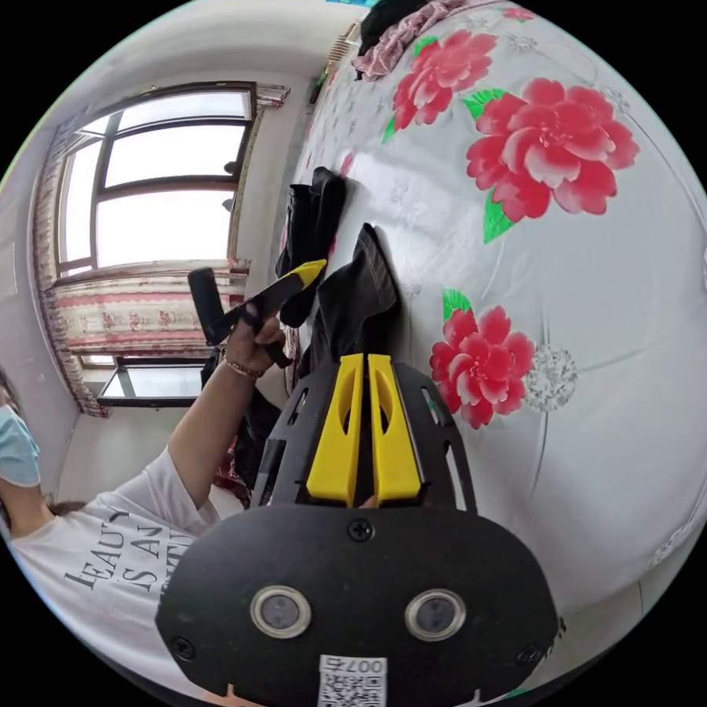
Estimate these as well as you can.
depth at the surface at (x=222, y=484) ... 174 cm
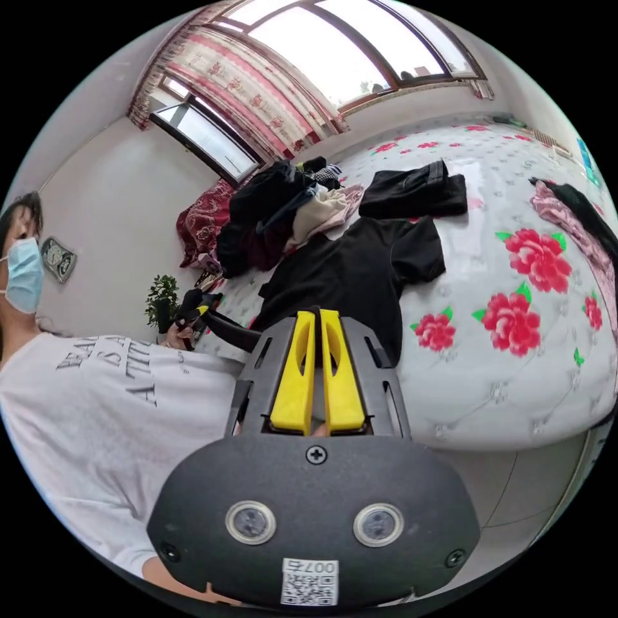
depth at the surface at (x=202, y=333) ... 116 cm
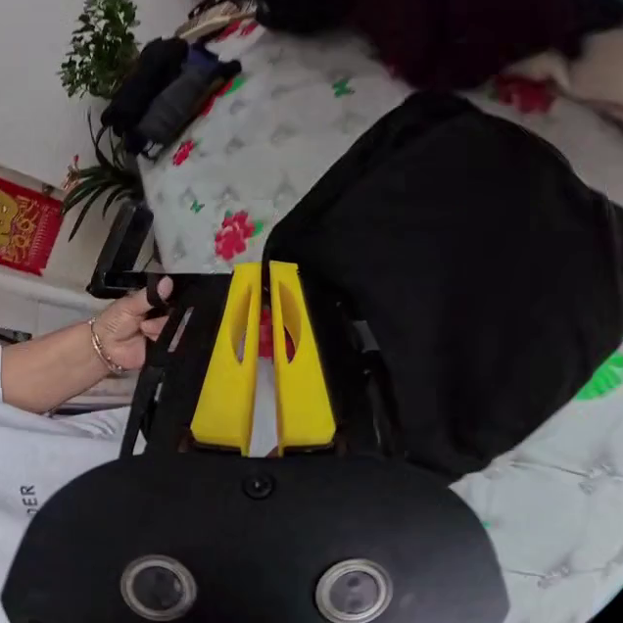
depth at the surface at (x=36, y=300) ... 143 cm
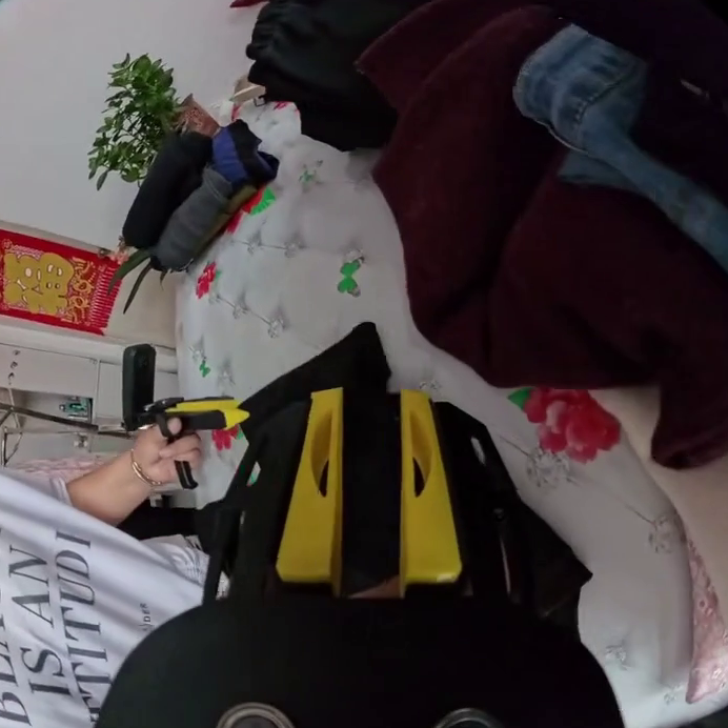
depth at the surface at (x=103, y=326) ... 170 cm
